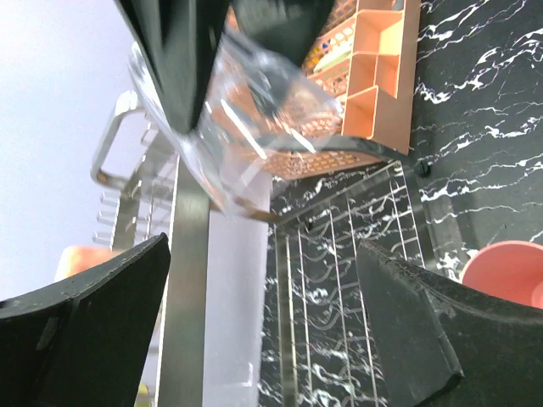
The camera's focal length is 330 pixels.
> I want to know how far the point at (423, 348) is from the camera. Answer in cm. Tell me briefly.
Relative to the camera, the point at (423, 348) sits at a depth of 8.5cm.
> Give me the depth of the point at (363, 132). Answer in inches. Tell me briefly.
Measured from the camera, the point at (363, 132) is 21.8in away.
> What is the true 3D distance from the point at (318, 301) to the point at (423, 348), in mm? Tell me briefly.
The point at (318, 301) and the point at (423, 348) sit about 549mm from each other.
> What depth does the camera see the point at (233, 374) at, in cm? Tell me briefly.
The distance from the camera to the point at (233, 374) is 70.3cm.
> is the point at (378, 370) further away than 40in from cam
Nope.
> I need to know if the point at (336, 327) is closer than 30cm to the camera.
Nope.
